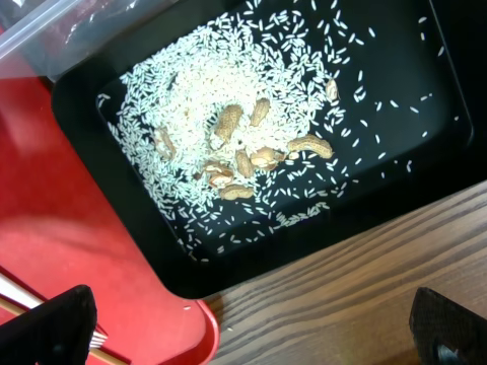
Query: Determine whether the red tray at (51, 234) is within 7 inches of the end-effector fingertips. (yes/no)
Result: no
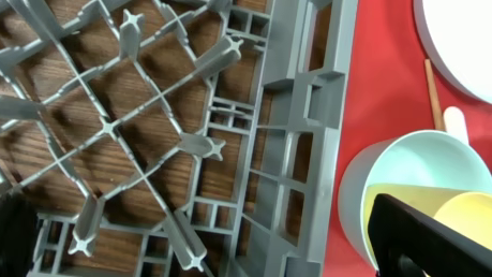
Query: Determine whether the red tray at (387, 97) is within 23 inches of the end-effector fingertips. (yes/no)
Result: yes
